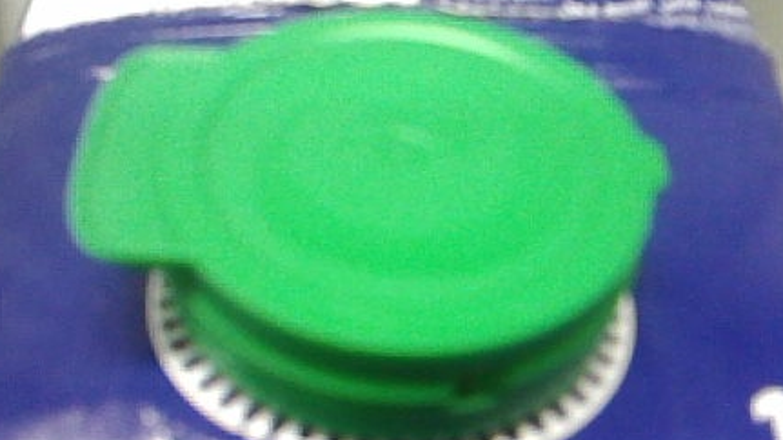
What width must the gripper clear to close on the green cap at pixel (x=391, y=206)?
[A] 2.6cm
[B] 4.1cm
[B]
